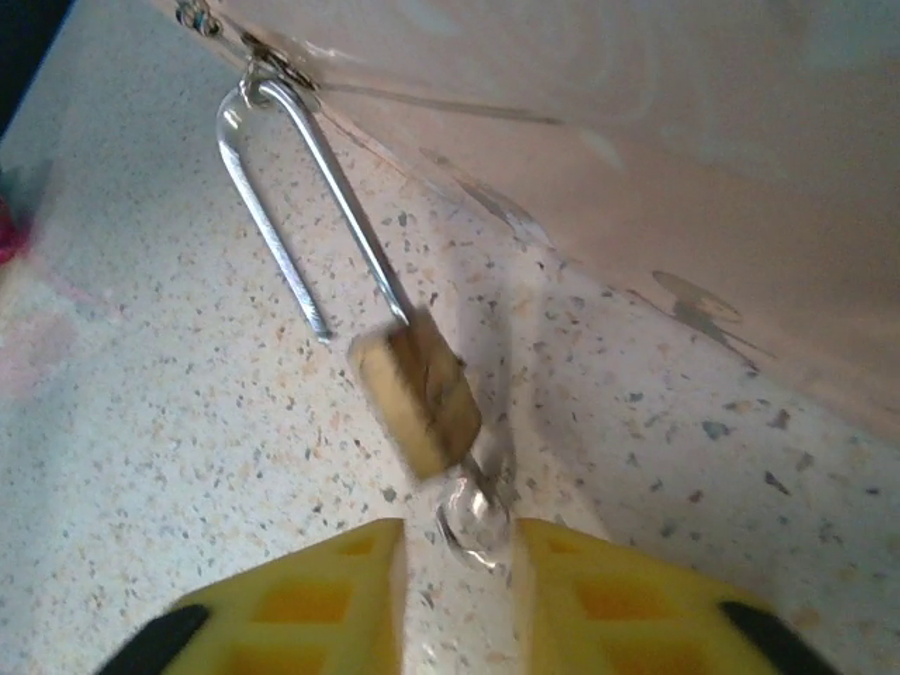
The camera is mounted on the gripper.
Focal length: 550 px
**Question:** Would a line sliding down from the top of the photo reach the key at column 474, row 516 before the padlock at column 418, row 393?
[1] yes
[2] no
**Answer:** [2]

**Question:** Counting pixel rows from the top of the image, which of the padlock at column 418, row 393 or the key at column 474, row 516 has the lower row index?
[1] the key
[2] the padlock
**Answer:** [2]

